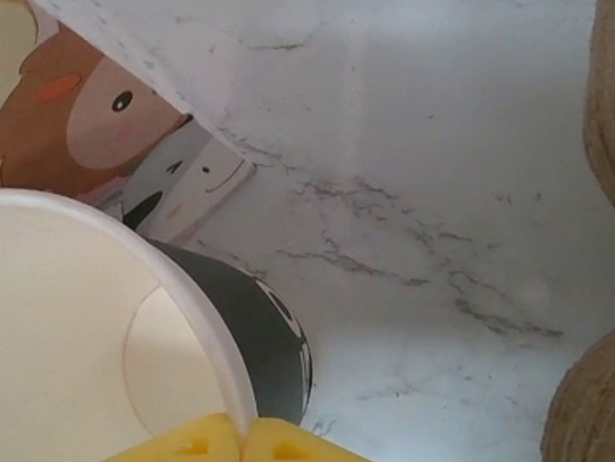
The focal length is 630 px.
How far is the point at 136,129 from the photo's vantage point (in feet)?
0.46

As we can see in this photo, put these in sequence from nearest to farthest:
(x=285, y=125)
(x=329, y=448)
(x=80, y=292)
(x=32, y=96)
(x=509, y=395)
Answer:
(x=329, y=448), (x=32, y=96), (x=80, y=292), (x=509, y=395), (x=285, y=125)

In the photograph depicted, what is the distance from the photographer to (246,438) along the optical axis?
84 millimetres

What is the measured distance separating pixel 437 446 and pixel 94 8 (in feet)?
0.64

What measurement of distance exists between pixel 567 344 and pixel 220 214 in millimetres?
112

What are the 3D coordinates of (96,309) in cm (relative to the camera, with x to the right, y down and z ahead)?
(-5.3, 2.0, 15.5)

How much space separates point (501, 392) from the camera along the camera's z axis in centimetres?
18.9

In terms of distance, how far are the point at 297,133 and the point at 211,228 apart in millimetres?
43

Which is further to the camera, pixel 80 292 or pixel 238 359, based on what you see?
pixel 80 292

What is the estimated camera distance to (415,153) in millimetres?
202

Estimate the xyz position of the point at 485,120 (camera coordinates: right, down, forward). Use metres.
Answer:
(0.054, -0.034, 0.199)

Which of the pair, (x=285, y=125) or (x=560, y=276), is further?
(x=285, y=125)

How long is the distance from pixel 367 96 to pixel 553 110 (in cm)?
5.6

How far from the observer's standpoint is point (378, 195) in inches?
7.96

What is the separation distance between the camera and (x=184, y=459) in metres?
0.08

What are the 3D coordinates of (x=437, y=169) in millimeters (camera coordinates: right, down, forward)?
(40, -19, 200)

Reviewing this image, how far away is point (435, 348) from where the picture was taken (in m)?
0.19

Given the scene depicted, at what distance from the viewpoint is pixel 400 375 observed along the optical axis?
0.639 feet

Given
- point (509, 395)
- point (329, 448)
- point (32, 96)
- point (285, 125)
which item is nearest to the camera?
point (329, 448)

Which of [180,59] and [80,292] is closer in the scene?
[80,292]

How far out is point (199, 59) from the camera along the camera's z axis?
21.9cm

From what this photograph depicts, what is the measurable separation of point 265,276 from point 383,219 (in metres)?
0.04

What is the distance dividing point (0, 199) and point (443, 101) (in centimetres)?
14.5
